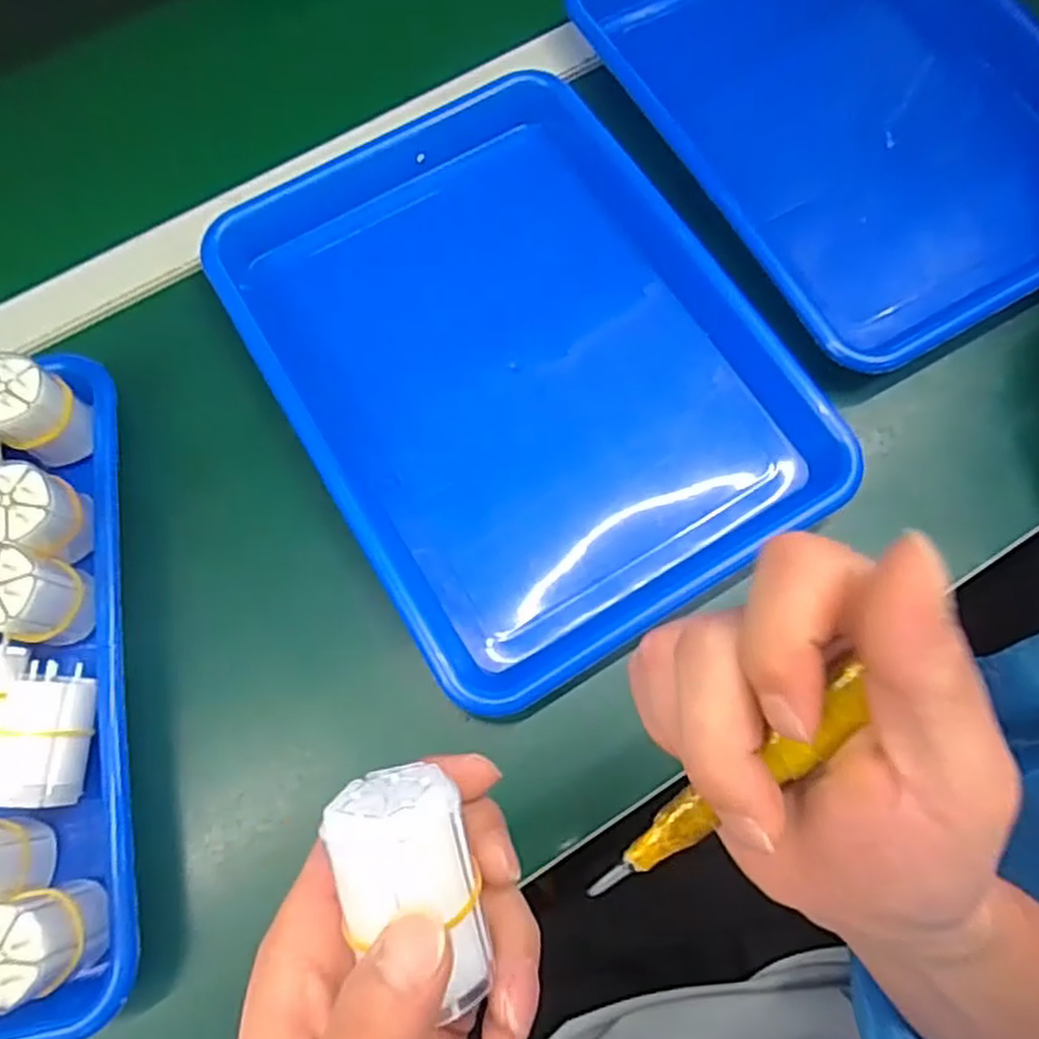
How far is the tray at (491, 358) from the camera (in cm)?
42.1
